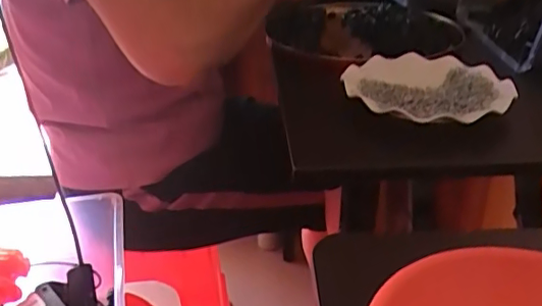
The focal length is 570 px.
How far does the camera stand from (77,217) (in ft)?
2.521

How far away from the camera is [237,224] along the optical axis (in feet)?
3.051

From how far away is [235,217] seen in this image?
3.007ft

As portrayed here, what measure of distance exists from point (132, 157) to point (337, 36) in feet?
1.223

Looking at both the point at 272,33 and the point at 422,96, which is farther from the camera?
the point at 272,33

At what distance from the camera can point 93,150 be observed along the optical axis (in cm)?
83.1

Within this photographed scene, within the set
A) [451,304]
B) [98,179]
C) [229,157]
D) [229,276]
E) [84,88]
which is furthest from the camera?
[229,276]

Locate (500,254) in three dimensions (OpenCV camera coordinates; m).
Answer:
(0.156, 0.069, 0.387)

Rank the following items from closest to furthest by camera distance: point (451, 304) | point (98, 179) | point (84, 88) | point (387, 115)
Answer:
point (451, 304) → point (387, 115) → point (84, 88) → point (98, 179)

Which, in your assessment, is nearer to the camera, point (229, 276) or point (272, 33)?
point (272, 33)

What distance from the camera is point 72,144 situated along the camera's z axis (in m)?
0.812

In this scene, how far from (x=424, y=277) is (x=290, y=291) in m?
1.347

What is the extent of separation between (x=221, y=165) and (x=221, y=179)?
0.205ft

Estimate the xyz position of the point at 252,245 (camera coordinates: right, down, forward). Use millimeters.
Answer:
(-55, 267, 1653)

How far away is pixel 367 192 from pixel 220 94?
33.2cm

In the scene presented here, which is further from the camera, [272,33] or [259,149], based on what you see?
[259,149]

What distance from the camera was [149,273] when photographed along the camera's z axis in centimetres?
92.5

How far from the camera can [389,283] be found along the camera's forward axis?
0.358 m

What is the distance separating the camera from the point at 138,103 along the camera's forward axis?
32.40 inches

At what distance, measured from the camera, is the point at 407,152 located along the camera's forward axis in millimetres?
616

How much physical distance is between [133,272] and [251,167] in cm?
53.5

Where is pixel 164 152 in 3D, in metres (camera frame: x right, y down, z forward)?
(-0.157, -0.001, 0.842)

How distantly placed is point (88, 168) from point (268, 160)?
604 millimetres
